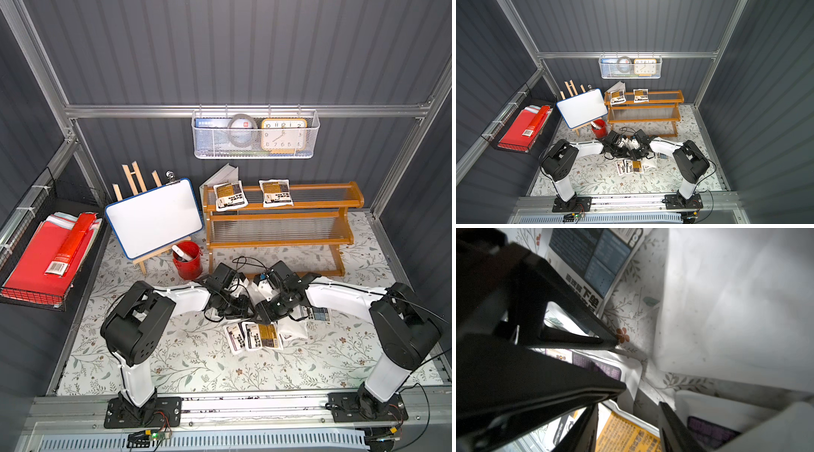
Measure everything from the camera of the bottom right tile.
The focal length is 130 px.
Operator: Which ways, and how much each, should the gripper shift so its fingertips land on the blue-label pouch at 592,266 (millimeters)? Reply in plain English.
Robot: I'd say 36 mm left, 91 mm up and 67 mm forward.
